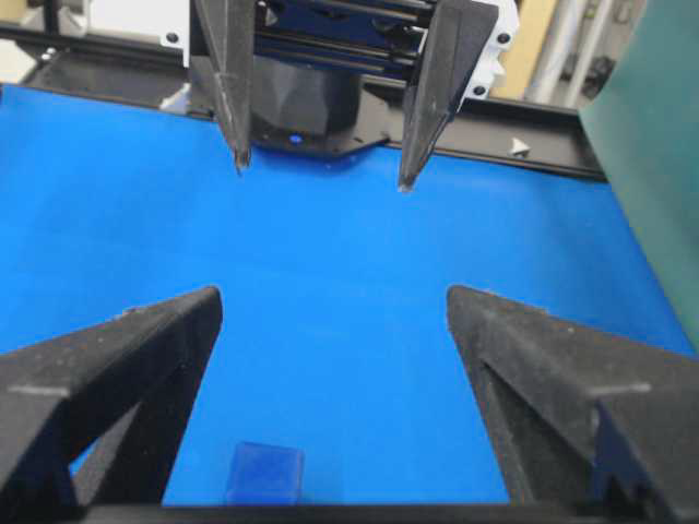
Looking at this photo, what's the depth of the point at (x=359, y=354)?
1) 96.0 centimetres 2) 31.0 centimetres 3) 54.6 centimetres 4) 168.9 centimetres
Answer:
3
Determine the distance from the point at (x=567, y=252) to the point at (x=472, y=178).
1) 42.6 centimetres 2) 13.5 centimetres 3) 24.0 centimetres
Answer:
2
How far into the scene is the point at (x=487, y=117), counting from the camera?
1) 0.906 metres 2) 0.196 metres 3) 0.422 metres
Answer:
1
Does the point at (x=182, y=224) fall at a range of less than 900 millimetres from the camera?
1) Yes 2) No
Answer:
1
